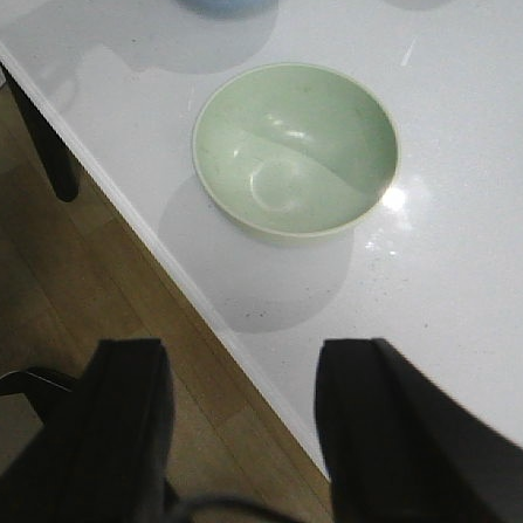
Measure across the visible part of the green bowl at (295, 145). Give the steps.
Real size ≈ 12.5 cm
Opposite edges: (227, 83), (359, 215)
Size in the image = sqrt((359 - 227)^2 + (215 - 83)^2) = 187 px
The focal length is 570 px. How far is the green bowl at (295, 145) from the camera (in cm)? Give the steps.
Depth = focal length * real size / size in the image = 570 * 12.5 / 187 = 38.1 cm
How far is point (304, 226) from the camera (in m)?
0.385
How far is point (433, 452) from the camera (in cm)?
7.7
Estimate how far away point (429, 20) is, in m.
0.499
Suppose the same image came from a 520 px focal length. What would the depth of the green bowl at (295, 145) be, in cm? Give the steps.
Depth = focal length * real size / size in the image = 520 * 12.5 / 187 = 34.8 cm
